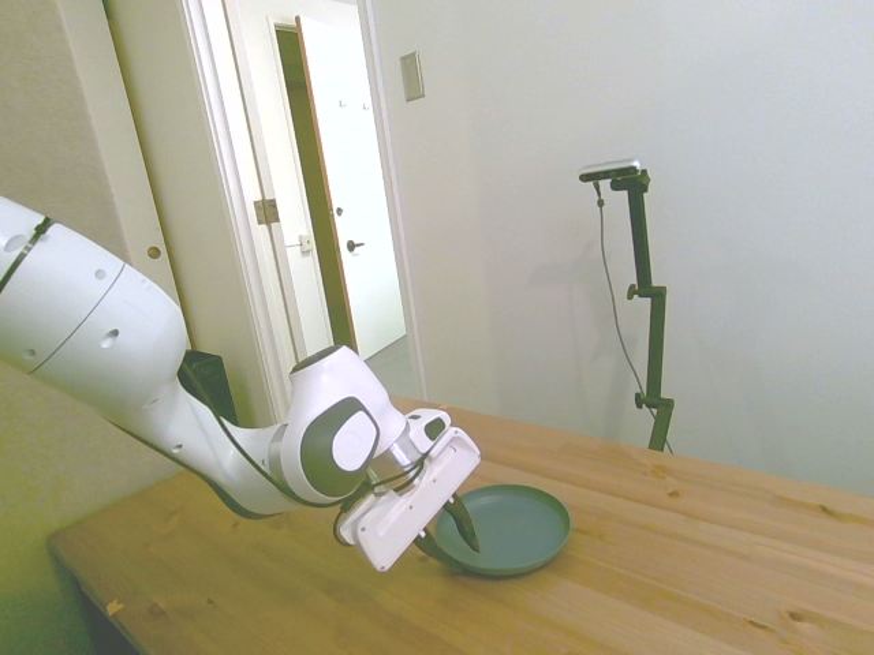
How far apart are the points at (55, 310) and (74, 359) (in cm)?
3.7
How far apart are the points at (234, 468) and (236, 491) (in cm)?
2.4
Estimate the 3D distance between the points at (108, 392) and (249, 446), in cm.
18.7
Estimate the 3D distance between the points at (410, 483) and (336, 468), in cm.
14.6
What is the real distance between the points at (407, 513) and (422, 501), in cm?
2.4
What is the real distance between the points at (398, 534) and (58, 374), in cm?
40.0
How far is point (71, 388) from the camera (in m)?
0.40
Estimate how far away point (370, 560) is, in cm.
62.1
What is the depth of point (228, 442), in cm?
57.7
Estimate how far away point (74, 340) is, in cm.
38.1
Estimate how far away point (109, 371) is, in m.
0.40
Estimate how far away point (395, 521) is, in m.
0.64
